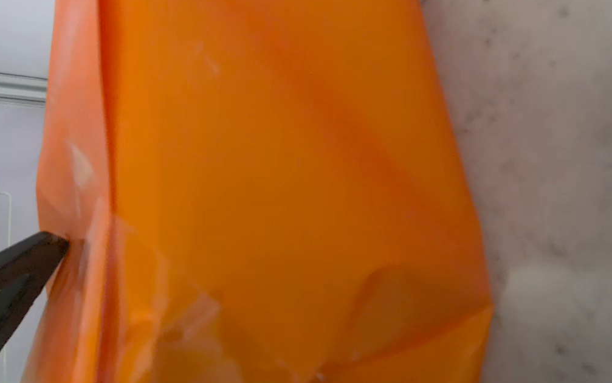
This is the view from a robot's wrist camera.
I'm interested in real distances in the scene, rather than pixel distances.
pixel <586, 126> to pixel <541, 261> straight line: 2.4 centimetres
depth reading for pixel <483, 358>: 9.8 centimetres
pixel <144, 95> z-depth: 6.5 centimetres
depth at pixel <541, 261>: 9.0 centimetres
pixel <586, 208> depth (from camera): 8.5 centimetres
distance from camera to pixel <538, 163>: 9.1 centimetres
